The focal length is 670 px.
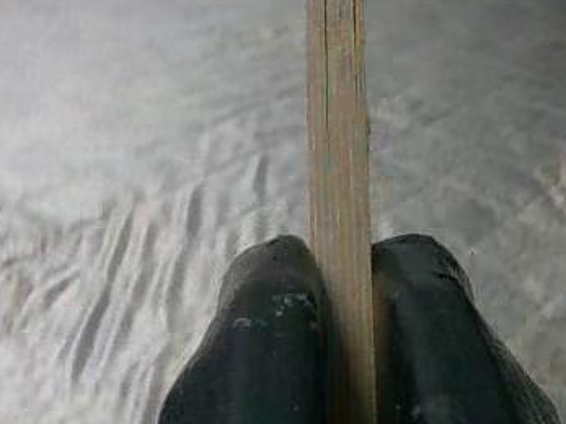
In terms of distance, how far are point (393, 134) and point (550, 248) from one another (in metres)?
0.274

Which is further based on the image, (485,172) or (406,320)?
(485,172)

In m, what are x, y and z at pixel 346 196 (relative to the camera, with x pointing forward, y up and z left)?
(0.089, 0.002, -0.009)

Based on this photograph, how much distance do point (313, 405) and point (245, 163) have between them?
0.752 metres

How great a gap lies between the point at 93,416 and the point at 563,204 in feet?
1.786

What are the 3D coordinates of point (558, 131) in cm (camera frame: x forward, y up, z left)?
(87.9, 10.8, -36.9)

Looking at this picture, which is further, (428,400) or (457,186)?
(457,186)

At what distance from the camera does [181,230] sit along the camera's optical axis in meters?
0.697

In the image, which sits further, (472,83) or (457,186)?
(472,83)

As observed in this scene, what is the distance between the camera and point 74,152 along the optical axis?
831 mm

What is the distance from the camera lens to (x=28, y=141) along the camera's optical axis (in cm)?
85.5

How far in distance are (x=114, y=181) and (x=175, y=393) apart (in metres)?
0.737

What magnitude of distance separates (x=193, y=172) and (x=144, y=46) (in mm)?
417

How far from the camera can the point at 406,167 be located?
2.640 ft

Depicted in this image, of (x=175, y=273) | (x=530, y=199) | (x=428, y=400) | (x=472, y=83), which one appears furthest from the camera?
(x=472, y=83)

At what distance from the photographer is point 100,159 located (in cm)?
82.0

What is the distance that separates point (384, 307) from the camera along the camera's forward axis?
2.98 inches

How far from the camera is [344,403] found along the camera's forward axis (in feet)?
0.254

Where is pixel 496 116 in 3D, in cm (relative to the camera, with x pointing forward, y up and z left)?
(91.0, 13.1, -29.5)

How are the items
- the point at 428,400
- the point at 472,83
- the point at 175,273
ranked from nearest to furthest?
the point at 428,400, the point at 175,273, the point at 472,83

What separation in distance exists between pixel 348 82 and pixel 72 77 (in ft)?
3.252

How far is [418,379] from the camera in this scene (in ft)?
0.209

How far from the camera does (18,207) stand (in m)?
0.735
